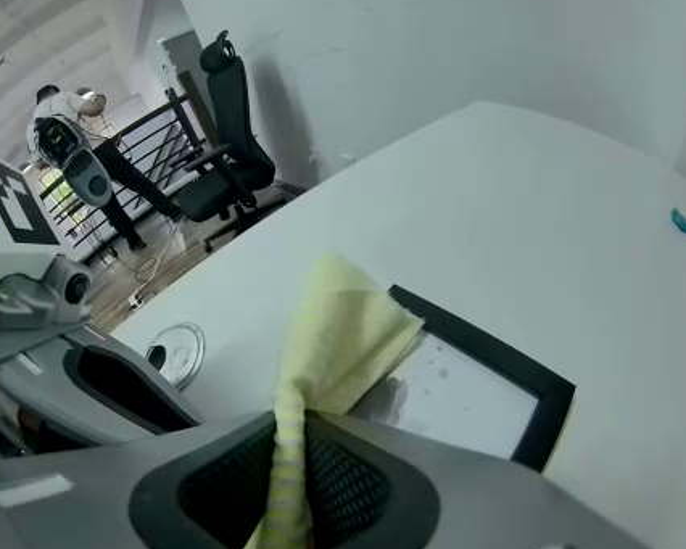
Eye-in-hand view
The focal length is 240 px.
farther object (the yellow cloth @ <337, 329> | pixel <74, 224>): pixel <74, 224>
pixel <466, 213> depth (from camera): 8 inches
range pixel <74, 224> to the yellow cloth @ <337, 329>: 141 inches
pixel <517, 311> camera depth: 5 inches
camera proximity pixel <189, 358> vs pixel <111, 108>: pixel <189, 358>
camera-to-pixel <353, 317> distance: 5 inches
